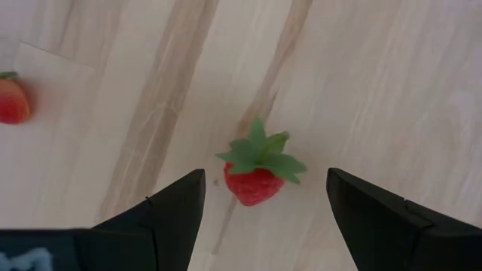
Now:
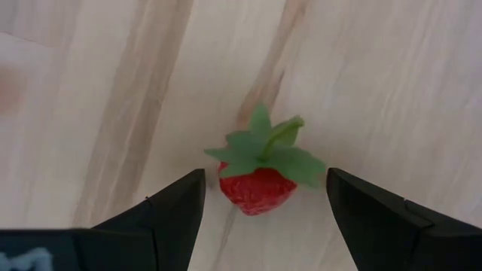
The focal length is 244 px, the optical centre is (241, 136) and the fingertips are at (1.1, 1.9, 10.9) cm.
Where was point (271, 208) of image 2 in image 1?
[264, 200]
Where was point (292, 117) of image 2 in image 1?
[281, 132]
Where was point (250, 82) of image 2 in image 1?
[249, 100]
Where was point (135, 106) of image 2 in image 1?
[157, 115]
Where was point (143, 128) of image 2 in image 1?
[163, 133]
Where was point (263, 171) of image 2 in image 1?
[259, 171]
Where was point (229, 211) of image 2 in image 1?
[230, 202]
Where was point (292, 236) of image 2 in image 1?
[280, 224]
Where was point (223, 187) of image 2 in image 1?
[227, 182]
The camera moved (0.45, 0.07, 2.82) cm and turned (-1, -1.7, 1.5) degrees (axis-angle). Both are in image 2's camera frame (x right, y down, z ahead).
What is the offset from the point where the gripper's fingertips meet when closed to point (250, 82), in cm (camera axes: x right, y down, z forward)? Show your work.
Same point in image 1: (249, 100)
Lens distortion: small
With the camera's turn undone = (249, 100) rotated by (1, 1.7, -1.5) degrees = (255, 95)
Disparity in y = 95 − 82 = 13 px
Pixels from centre = 95 − 136 = -41 px
Depth = (focal length × move down − pixels from centre × move ahead) ÷ disparity = (244 × 0.07 − (-41) × 2.82) ÷ 13 = (17.08 − (-115.62)) ÷ 13 = 132.7 ÷ 13 = 10.2 cm
Right of the camera = (x − centre x) × depth ÷ focal length = (250 − 241) × 10.2 ÷ 244 = 0.4 cm
Down from the camera = (y − centre y) × depth ÷ focal length = (82 − 136) × 10.2 ÷ 244 = -2.3 cm
From the fingertips = (right, down, depth) − fingertips = (0.4, -2.3, 10.2) − (1.1, 1.9, 10.9) = (-0.7, -4.2, -0.7) cm
Between the fingers? no
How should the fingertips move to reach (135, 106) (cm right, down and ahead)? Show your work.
Same point in image 1: (157, 115)
Lens distortion: small
With the camera's turn undone = (157, 115) rotated by (1, 1.7, -1.5) degrees = (164, 113)
Disparity in x = 164 − 135 = 29 px
Pixels from centre = 164 − 241 = -77 px
Depth = (focal length × move right − pixels from centre × move ahead) ÷ disparity = (244 × 0.45 − (-77) × 2.82) ÷ 29 = (109.8 − (-217.14)) ÷ 29 = 326.94 ÷ 29 = 11.3 cm
Right of the camera = (x − centre x) × depth ÷ focal length = (135 − 241) × 11.3 ÷ 244 = -4.9 cm
Down from the camera = (y − centre y) × depth ÷ focal length = (106 − 136) × 11.3 ÷ 244 = -1.4 cm
From the fingertips = (right, down, depth) − fingertips = (-4.9, -1.4, 11.3) − (1.1, 1.9, 10.9) = (-6.0, -3.3, 0.4) cm
Between the fingers? no
